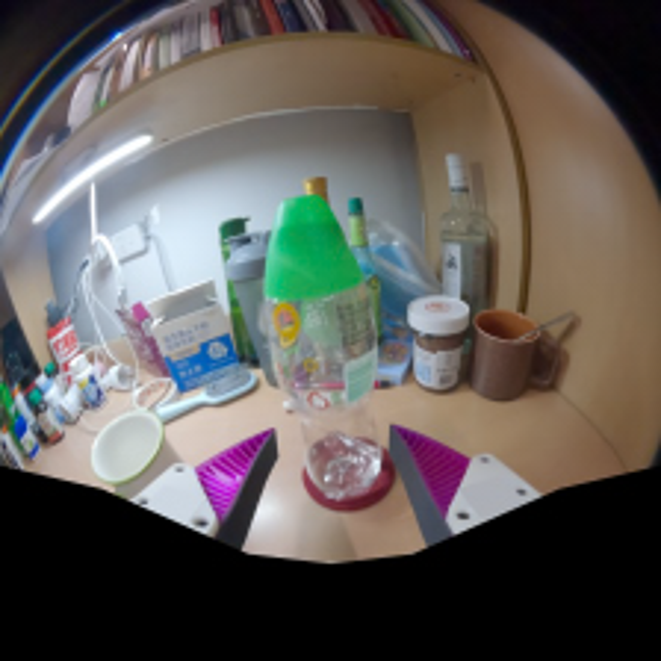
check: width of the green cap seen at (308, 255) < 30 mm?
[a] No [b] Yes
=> a
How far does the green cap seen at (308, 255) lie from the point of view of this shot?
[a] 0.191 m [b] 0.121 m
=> b
